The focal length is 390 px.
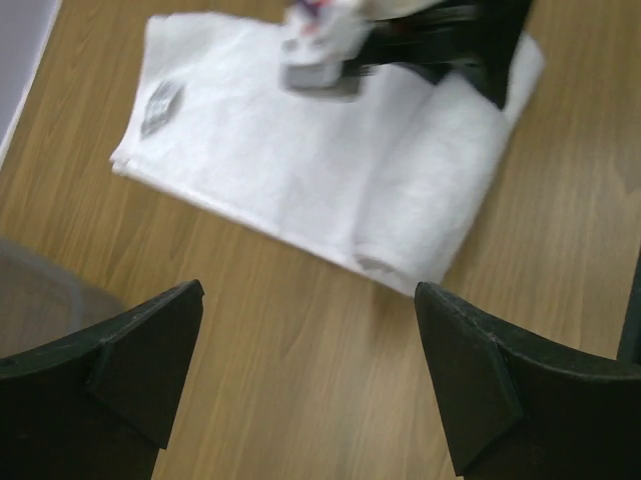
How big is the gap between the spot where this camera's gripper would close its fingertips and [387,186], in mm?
149

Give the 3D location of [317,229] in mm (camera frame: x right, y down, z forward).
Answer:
(-5, -14, 347)

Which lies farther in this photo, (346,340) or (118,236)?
(118,236)

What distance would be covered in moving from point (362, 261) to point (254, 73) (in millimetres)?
235

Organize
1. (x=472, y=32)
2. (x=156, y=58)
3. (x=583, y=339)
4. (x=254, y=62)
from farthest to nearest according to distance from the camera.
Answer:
(x=156, y=58)
(x=254, y=62)
(x=583, y=339)
(x=472, y=32)

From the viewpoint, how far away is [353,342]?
0.330m

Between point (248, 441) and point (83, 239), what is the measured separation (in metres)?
0.294

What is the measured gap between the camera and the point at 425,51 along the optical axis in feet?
0.783

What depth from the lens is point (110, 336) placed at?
9.2 centimetres

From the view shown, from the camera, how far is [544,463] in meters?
0.069

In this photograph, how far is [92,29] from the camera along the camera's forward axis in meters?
0.502

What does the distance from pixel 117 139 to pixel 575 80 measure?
18.25 inches

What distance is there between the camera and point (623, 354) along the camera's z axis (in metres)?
0.270

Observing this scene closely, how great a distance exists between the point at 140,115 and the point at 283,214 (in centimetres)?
21.4

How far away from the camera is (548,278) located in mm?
291

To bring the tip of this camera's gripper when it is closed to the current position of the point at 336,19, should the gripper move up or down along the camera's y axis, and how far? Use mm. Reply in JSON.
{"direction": "up", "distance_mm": 118}

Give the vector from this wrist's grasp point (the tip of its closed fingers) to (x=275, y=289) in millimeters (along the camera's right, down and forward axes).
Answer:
(-38, 24, 210)

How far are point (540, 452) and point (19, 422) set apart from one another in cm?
8.7

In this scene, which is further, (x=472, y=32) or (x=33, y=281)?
(x=33, y=281)

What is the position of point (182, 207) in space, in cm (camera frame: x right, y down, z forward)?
(-14.7, -4.0, 40.8)

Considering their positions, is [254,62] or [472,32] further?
[254,62]

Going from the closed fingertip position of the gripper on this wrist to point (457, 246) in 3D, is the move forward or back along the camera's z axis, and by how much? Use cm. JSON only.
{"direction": "forward", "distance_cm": 12.3}

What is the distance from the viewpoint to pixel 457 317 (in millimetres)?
106

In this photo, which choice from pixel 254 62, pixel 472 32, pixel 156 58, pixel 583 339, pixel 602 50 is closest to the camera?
pixel 472 32

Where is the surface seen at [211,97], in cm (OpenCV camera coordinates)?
(-11.5, -15.3, 40.2)

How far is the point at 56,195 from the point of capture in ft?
1.546

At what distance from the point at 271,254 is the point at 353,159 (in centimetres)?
11.4
